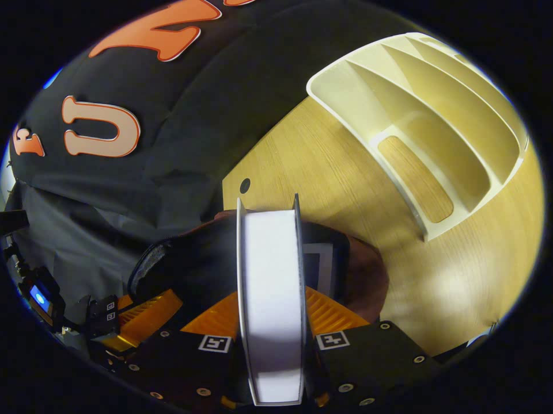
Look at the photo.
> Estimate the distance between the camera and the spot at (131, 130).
~34.5 cm
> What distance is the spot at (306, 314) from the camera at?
~8.6 cm
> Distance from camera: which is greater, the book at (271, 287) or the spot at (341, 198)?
The spot at (341, 198)
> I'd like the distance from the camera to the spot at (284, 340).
~8.0 cm
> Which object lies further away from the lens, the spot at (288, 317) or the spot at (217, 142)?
The spot at (217, 142)
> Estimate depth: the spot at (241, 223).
~11.4 cm
